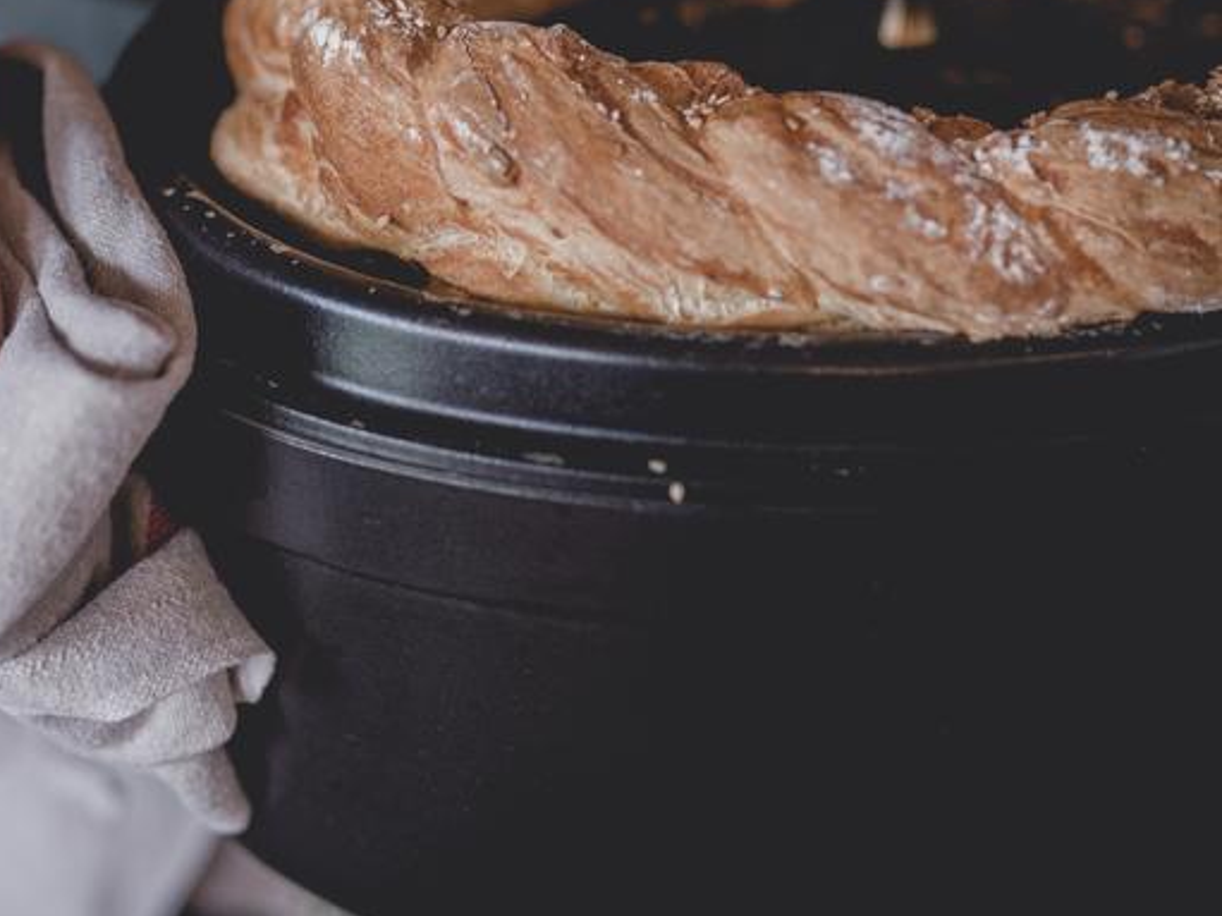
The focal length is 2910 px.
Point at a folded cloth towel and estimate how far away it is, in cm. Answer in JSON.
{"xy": [65, 460], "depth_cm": 52.3}
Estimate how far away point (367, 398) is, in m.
0.539
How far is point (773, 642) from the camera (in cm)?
52.4
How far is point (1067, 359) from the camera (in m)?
0.513
